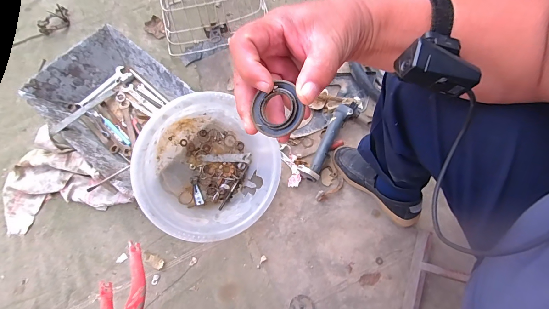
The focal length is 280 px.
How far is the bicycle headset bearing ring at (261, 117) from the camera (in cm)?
22.4
